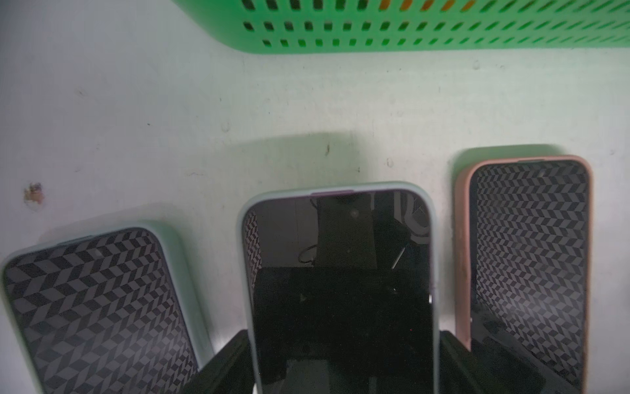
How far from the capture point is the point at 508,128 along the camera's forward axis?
12.5 cm

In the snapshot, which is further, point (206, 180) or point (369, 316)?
point (206, 180)

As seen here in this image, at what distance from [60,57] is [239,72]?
3.27 inches

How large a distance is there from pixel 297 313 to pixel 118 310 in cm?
9.1

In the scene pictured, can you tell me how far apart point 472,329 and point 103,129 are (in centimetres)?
21.9

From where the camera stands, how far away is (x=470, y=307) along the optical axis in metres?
0.125

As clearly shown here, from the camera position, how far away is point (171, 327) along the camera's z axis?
0.110m

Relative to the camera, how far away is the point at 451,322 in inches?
5.15

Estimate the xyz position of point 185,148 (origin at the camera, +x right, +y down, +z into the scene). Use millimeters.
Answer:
(-68, -24, 111)

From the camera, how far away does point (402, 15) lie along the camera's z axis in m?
0.087

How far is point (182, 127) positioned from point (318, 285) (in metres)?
0.098

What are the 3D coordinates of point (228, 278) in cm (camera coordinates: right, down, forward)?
(-4.9, 3.9, 11.7)

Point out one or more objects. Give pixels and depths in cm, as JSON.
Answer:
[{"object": "pink-cased phone", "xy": [528, 255], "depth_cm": 12.3}]

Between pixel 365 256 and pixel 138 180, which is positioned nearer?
pixel 365 256

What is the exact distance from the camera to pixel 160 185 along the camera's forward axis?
11.1 cm

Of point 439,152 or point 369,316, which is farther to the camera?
point 439,152

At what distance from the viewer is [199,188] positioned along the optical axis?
0.113 meters

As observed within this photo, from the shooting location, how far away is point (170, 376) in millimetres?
112
